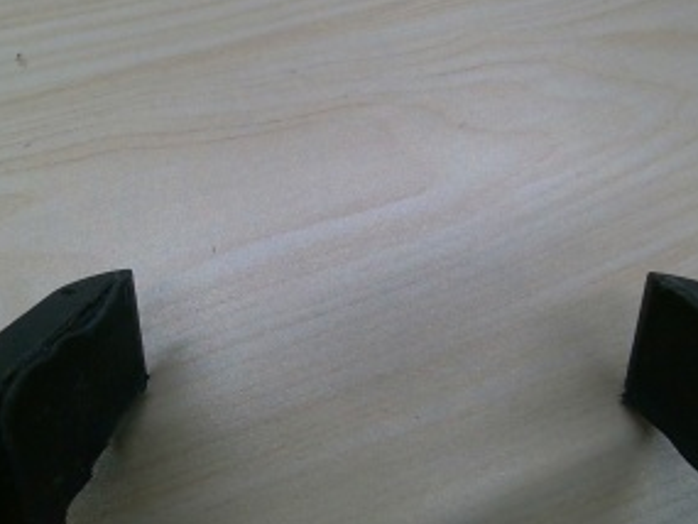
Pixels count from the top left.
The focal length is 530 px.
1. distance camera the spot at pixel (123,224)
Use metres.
roughly 0.116 metres
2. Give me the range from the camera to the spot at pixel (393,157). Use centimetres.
roughly 12.5 centimetres
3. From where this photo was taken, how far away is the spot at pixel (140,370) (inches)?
roughly 3.9 inches
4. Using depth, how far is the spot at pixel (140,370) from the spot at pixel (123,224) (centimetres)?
roughly 3.6 centimetres
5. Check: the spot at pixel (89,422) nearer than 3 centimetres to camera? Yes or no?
no
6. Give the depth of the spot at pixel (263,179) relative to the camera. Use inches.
roughly 4.8 inches
